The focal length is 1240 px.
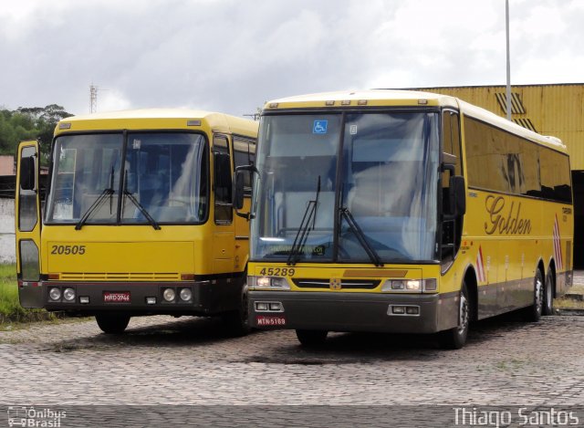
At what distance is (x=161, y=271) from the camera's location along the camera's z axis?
52.8 feet

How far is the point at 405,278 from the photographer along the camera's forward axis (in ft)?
46.4

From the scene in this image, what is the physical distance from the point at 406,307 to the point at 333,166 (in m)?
1.87

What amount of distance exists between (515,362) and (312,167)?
3.26 metres

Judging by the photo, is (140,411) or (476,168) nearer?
(140,411)

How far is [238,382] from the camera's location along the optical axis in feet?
39.7

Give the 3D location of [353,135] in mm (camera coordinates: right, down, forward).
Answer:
(732, -933, 14727)

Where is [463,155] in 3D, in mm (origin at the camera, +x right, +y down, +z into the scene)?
(2149, -734, 15555)

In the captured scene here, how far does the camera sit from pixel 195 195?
16203 millimetres

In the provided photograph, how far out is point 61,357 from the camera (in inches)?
575

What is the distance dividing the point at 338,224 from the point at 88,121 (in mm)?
4255

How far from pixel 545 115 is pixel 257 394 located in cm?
3587

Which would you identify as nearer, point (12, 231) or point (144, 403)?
point (144, 403)

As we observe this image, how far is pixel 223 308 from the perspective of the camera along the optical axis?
16.7 metres

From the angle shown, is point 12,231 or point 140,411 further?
point 12,231

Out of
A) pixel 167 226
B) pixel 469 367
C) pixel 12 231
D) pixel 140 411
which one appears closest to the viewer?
pixel 140 411

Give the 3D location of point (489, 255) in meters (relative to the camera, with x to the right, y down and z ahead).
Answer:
(2.73, 0.57, 17.09)

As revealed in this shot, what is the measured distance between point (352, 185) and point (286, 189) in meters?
0.80

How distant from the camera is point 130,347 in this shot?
16078mm

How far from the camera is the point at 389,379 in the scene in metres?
12.4

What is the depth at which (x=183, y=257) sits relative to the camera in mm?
16062

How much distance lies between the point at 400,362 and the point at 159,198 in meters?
4.12

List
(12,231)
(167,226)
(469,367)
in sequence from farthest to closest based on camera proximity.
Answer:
(12,231), (167,226), (469,367)
